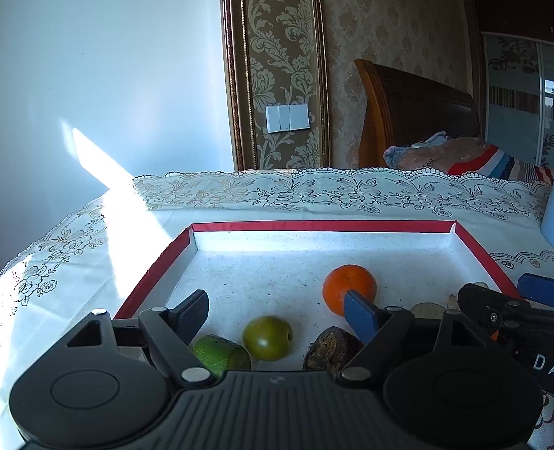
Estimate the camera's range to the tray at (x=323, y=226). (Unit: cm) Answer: The tray at (x=323, y=226) sits about 29.2 cm away.
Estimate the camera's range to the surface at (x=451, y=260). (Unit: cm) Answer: Approximately 25.8 cm.
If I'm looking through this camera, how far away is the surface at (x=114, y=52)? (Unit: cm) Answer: Its depth is about 56.6 cm.
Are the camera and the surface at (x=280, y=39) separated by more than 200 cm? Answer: no
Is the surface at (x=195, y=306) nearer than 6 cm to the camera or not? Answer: no
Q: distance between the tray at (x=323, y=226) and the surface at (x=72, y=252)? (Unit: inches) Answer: The distance is about 14.2 in.
